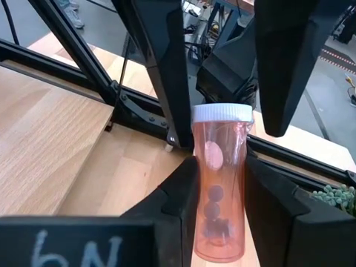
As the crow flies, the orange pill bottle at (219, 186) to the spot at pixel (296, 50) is 6 centimetres.
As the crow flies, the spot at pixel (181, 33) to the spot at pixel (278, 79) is 5 centimetres.
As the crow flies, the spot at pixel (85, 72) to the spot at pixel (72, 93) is 4 centimetres.
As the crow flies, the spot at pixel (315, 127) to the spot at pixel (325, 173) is 203 centimetres.
